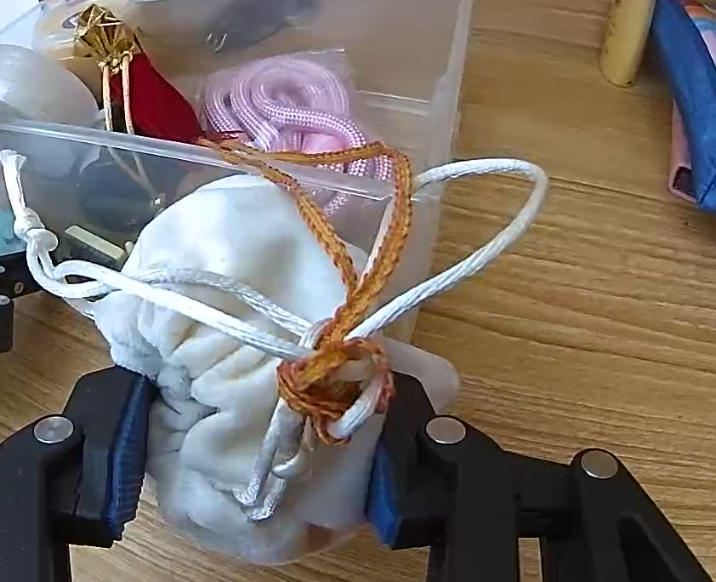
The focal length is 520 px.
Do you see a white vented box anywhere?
Nope.
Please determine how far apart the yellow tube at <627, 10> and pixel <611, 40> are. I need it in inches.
Around 1 inch.
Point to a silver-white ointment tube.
I can't answer that: there isn't a silver-white ointment tube in the photo.
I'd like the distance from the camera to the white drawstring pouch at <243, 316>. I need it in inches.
Around 3 inches.
